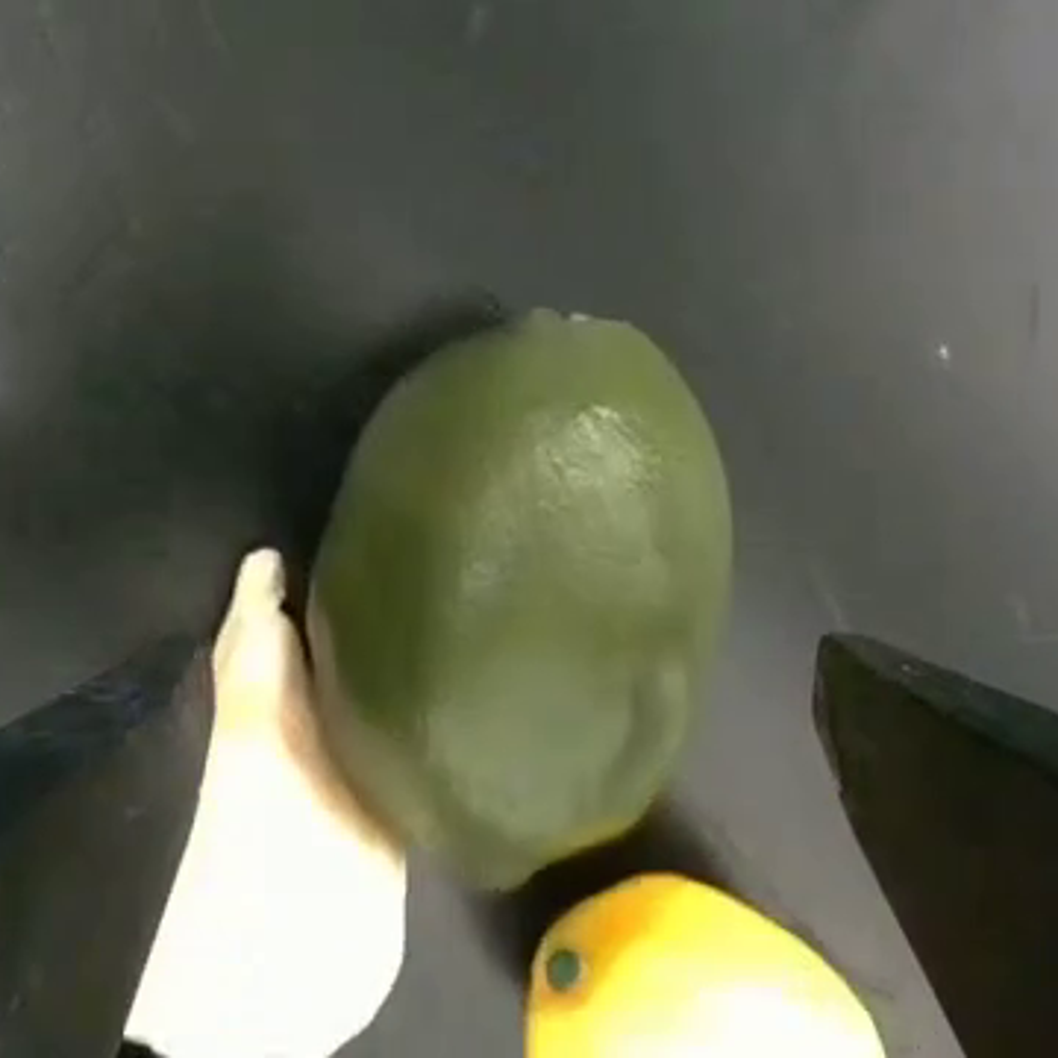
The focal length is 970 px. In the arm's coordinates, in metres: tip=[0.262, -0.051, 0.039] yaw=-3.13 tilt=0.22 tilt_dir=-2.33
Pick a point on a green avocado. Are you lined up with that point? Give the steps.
Green avocado: at (524, 636)
Going straight down, the gripper lands at: (516, 654)
Gap right in the picture ≈ 0.001 m
Gap up in the picture ≈ 0.002 m
Picture right, in the arm's axes = (cos(yaw), sin(yaw)) = (cos(-3.13), sin(-3.13)) = (-1.000, -0.012)
Picture up, in the arm's axes = (-sin(yaw), cos(yaw)) = (0.012, -1.000)
Move = gap right × picture right + gap up × picture up = 0.001 × (-1.000, -0.012) + 0.002 × (0.012, -1.000) = (-0.001, -0.002) m
Goal = tip + move = (0.262, -0.051) + (-0.001, -0.002) = (0.261, -0.053) m
Length of the move = √((-0.001)² + (-0.002)²) = 0.002 m
Lined up (within 0.02 m)? 0.002 < 0.02, so yes
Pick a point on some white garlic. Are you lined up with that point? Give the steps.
White garlic: at (283, 880)
Going straight down, the gripper lands at: (516, 654)
Gap right in the picture ≈ -0.030 m
Gap up in the picture ≈ -0.041 m
Picture right, in the arm's axes = (cos(yaw), sin(yaw)) = (cos(-3.13), sin(-3.13)) = (-1.000, -0.012)
Picture up, in the arm's axes = (-sin(yaw), cos(yaw)) = (0.012, -1.000)
Move = gap right × picture right + gap up × picture up = -0.030 × (-1.000, -0.012) + (-0.041) × (0.012, -1.000) = (0.030, 0.041) m
Goal = tip + move = (0.262, -0.051) + (0.030, 0.041) = (0.292, -0.010) m
Length of the move = √(0.030² + 0.041²) = 0.051 m
Lined up (within 0.02 m)? 0.051 ≥ 0.02, so no
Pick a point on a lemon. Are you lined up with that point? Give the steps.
Lemon: at (692, 985)
Going straight down, the gripper lands at: (516, 654)
Gap right in the picture ≈ 0.032 m
Gap up in the picture ≈ -0.062 m
Picture right, in the arm's axes = (cos(yaw), sin(yaw)) = (cos(-3.13), sin(-3.13)) = (-1.000, -0.012)
Picture up, in the arm's axes = (-sin(yaw), cos(yaw)) = (0.012, -1.000)
Move = gap right × picture right + gap up × picture up = 0.032 × (-1.000, -0.012) + (-0.062) × (0.012, -1.000) = (-0.033, 0.062) m
Goal = tip + move = (0.262, -0.051) + (-0.033, 0.062) = (0.229, 0.011) m
Length of the move = √((-0.033)² + 0.062²) = 0.070 m
Lined up (within 0.02 m)? 0.070 ≥ 0.02, so no
